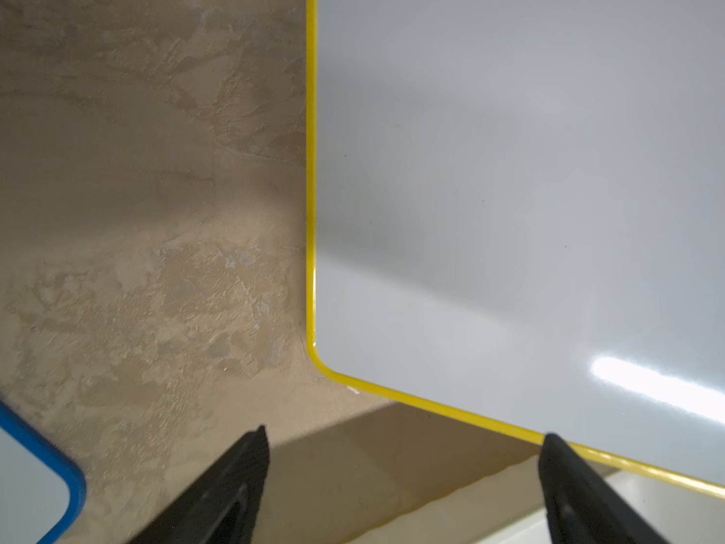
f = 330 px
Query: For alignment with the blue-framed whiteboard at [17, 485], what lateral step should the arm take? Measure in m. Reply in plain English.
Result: To be in line with the blue-framed whiteboard at [17, 485], the fingertips should slide 0.201m to the left.
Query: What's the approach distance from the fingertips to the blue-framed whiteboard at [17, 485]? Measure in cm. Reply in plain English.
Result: The forward offset of the blue-framed whiteboard at [17, 485] from the gripper's fingertips along the tool axis is 4.1cm.
